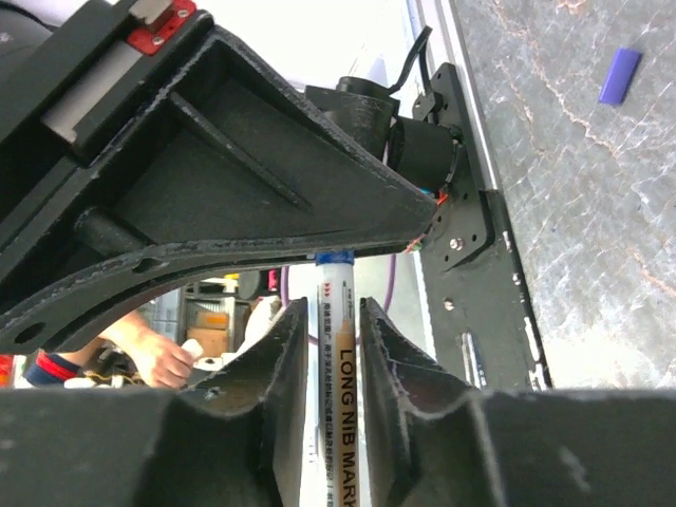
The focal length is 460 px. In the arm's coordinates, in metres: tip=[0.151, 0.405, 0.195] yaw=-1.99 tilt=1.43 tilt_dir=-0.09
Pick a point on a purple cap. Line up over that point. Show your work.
Purple cap: pixel (626, 58)
Spot straight below the gripper: (335, 306)
Gap right in the image ~ 0.008 m
Gap up in the image ~ 0.159 m
Image right, in the arm's axes = (cos(yaw), sin(yaw)) = (cos(-1.99), sin(-1.99)) = (-0.407, -0.913)
Image up, in the arm's axes = (-sin(yaw), cos(yaw)) = (0.913, -0.407)
Move = gap right * image right + gap up * image up = 0.008 * (-0.407, -0.913) + 0.159 * (0.913, -0.407) = (0.142, -0.072) m
Target = tip + move = (0.151, 0.405) + (0.142, -0.072) = (0.293, 0.333) m
Distance to move = sqrt(0.142**2 + (-0.072)**2) = 0.159 m
Already lined up (within 0.02 m)? 0.159 >= 0.02, so no
